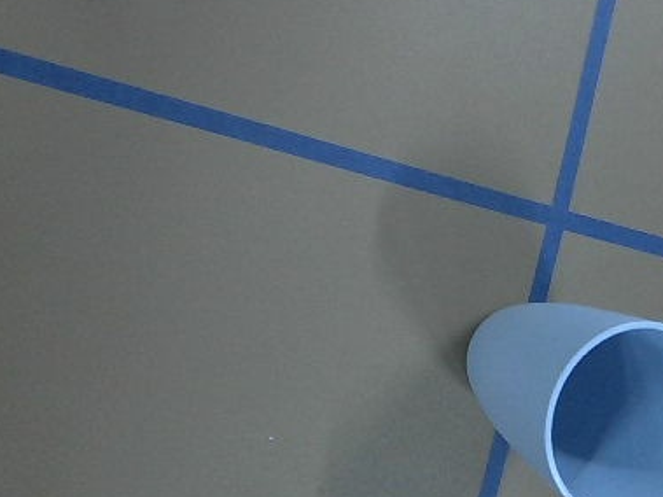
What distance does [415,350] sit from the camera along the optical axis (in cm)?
39.6

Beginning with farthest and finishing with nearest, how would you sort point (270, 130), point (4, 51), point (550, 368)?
point (270, 130)
point (4, 51)
point (550, 368)

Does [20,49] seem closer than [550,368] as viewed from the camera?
No

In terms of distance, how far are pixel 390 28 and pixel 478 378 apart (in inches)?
6.63

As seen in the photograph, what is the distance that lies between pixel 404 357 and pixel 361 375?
0.023 meters

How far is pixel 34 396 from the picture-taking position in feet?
1.170

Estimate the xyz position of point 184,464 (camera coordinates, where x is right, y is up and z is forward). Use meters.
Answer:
(-0.065, -0.096, 0.376)

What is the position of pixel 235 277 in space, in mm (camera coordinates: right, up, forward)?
(-43, -13, 371)

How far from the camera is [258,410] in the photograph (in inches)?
15.00

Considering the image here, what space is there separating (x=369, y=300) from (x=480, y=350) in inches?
2.24

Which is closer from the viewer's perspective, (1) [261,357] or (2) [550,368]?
(2) [550,368]

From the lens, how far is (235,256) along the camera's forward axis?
370 mm

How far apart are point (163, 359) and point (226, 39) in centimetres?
14.4

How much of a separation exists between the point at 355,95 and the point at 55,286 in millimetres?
156

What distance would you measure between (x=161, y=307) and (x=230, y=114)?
90 millimetres

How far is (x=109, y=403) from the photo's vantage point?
0.365 meters

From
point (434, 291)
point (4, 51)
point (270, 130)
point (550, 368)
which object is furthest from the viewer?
point (434, 291)

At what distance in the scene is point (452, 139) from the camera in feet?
1.275

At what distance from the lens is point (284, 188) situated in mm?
372

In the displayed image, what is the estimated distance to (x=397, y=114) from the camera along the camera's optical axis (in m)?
0.381

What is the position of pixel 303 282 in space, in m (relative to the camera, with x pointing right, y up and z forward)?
(-0.013, -0.016, 0.379)

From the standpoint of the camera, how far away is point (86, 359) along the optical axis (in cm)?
36.0
